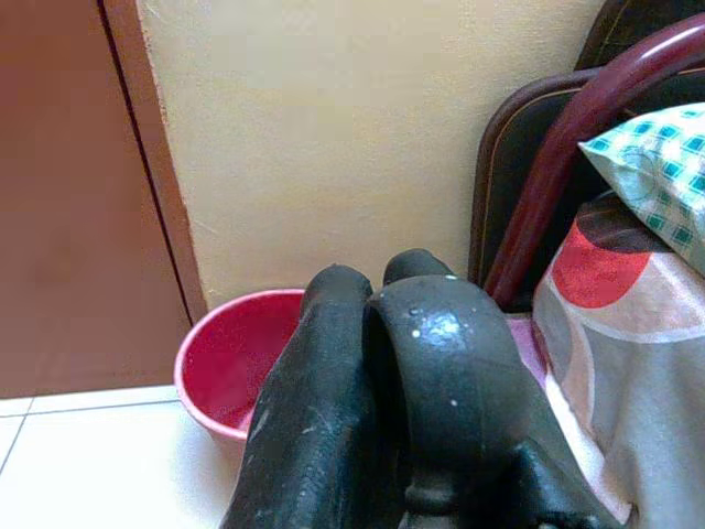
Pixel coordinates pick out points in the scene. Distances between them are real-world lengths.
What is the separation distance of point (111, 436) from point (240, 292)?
372 mm

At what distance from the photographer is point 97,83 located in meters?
0.510

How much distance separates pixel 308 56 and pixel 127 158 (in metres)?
0.269

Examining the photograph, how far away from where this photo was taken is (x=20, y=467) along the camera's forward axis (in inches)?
30.05

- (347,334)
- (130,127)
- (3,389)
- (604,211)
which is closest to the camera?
(347,334)

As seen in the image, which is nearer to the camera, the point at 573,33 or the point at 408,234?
the point at 573,33

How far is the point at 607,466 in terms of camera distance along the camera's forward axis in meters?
0.457

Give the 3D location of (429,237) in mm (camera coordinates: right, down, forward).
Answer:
(117, -32, 704)

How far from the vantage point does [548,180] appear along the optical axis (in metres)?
0.511

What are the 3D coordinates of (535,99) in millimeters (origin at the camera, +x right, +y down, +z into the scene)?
(213, -186, 523)

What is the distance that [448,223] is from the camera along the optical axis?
2.267 feet

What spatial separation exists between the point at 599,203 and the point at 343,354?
1.681ft

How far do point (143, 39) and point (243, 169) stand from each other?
0.604ft

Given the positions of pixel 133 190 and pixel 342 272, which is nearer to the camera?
pixel 342 272

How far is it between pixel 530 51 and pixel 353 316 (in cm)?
57.2

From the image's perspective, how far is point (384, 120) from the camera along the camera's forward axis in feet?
1.880

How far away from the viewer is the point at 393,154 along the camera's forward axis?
605 mm

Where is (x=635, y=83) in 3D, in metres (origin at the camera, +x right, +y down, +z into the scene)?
(0.279, -0.174, 0.443)

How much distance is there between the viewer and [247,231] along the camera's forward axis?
0.666 meters

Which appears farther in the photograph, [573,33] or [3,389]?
[3,389]

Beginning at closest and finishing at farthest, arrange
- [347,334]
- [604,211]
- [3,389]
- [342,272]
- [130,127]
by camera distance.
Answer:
[347,334]
[342,272]
[604,211]
[130,127]
[3,389]

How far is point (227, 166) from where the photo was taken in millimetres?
593

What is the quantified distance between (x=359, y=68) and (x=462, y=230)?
301 millimetres
